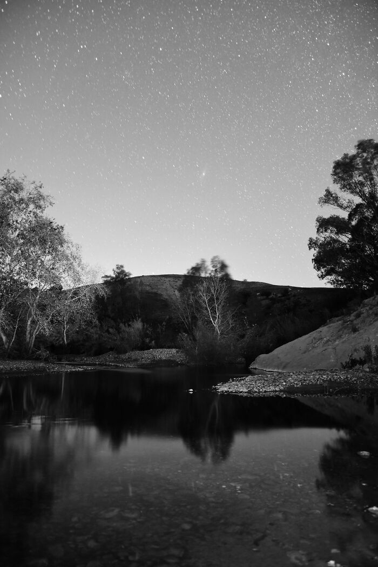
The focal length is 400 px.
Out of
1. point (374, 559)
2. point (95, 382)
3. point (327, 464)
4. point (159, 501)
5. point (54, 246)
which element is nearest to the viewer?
point (374, 559)

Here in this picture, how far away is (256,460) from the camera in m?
5.94

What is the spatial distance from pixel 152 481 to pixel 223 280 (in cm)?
5635

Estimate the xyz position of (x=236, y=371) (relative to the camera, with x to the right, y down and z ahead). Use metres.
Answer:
(3.25, 5.97, 27.09)

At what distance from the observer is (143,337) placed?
51062mm

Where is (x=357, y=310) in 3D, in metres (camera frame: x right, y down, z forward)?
(10.22, 1.62, 24.17)

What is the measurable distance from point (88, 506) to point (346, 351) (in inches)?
734

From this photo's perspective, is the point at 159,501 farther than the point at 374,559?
Yes

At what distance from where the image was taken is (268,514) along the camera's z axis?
389 centimetres

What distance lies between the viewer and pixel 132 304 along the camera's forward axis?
74.1m

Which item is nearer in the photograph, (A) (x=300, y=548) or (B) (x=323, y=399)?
(A) (x=300, y=548)

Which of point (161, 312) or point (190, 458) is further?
point (161, 312)

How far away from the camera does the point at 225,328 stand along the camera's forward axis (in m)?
49.2

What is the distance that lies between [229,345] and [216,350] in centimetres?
270

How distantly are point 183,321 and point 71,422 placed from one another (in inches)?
1994

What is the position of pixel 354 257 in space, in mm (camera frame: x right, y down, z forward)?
(12723, -2013, 30594)

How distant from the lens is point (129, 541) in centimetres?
335

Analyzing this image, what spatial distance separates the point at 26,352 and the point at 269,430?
2863 cm

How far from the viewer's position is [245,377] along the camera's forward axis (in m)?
21.1

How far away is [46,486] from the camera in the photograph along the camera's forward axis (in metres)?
4.74

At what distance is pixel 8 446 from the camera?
22.0ft

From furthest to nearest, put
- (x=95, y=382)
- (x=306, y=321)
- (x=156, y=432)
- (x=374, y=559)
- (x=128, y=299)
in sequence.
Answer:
(x=128, y=299) > (x=306, y=321) > (x=95, y=382) > (x=156, y=432) > (x=374, y=559)

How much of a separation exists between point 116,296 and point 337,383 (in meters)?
59.5
